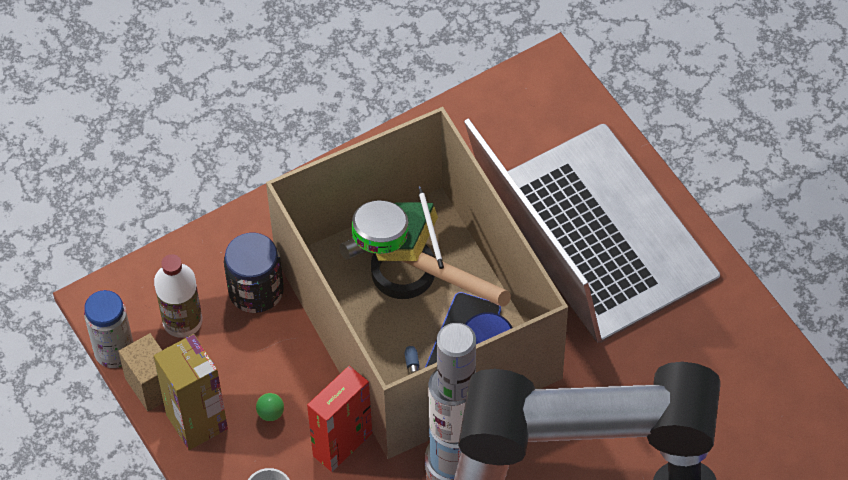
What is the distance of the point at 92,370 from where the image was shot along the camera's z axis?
4640mm

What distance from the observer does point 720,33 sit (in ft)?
16.516

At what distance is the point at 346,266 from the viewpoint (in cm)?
387.3

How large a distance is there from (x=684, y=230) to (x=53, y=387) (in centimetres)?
136.2

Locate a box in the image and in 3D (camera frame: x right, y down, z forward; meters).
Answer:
[191, 391], at (-0.339, 0.221, 3.573)

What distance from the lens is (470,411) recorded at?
116.95 inches

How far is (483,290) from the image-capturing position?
3621mm

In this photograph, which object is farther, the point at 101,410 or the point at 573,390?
the point at 101,410

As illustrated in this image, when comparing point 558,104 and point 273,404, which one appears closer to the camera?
point 273,404

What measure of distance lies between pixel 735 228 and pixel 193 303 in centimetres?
141.8

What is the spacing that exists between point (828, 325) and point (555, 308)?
1.197 meters

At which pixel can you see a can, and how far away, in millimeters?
(455, 360), 3304 millimeters

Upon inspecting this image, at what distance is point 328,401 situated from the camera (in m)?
3.562

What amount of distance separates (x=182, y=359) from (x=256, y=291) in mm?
239

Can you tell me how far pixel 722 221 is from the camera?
4.796m

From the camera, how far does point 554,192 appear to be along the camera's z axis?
3930mm

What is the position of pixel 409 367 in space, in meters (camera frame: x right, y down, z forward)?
(-0.022, 0.195, 3.761)

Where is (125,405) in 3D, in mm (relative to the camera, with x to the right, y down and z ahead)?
(-456, 253, 3752)

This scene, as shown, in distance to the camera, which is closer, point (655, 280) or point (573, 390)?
point (573, 390)
